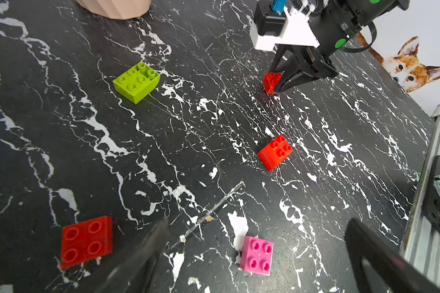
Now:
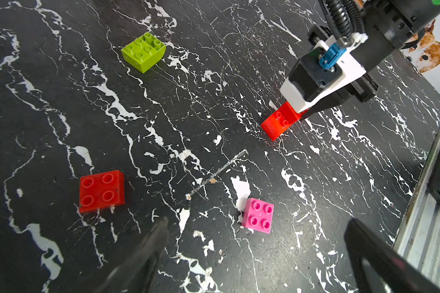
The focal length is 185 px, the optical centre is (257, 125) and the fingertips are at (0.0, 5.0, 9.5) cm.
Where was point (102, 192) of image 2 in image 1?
[88, 244]
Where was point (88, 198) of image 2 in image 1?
[72, 252]
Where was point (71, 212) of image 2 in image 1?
[51, 267]
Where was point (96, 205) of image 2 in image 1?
[80, 259]
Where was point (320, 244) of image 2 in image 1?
[321, 281]
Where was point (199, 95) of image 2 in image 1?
[195, 125]
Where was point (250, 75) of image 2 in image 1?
[245, 102]
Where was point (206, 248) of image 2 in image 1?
out of view
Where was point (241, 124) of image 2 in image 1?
[237, 154]
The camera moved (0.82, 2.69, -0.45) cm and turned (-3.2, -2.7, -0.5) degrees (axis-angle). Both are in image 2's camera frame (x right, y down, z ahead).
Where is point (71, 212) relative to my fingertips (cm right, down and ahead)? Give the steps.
In image 1: (51, 267)
Lens distortion: small
Without the rotation = (51, 267) rotated by (3.2, 2.7, 0.5) degrees = (76, 243)
Parallax in y = 243 − 212 = 31 px
Pixels from centre = 243 − 125 = 118 px
Depth = (focal length × move down − pixels from centre × move ahead) ÷ parallax = (185 × 2.69 − 118 × (-0.45)) ÷ 31 = (497.65 − (-53.1)) ÷ 31 = 550.75 ÷ 31 = 17.8 cm
Right of the camera ≈ -18.0 cm
Down from the camera ≈ 7.9 cm
From the fingertips = (right, down, depth) − fingertips = (-18.0, 7.9, 17.8) − (0.0, 5.0, 9.5) = (-18.0, 2.9, 8.3) cm
Between the fingers? no
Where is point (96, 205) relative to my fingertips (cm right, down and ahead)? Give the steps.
In image 1: (80, 259)
Lens distortion: small
Without the rotation = (80, 259) rotated by (3.2, 2.7, 0.5) degrees = (101, 237)
Parallax in y = 237 − 205 = 32 px
Pixels from centre = 237 − 125 = 112 px
Depth = (focal length × move down − pixels from centre × move ahead) ÷ parallax = (185 × 2.69 − 112 × (-0.45)) ÷ 32 = (497.65 − (-50.4)) ÷ 32 = 548.05 ÷ 32 = 17.1 cm
Right of the camera ≈ -14.9 cm
Down from the camera ≈ 7.0 cm
From the fingertips = (right, down, depth) − fingertips = (-14.9, 7.0, 17.1) − (0.0, 5.0, 9.5) = (-14.9, 2.0, 7.6) cm
Between the fingers? no
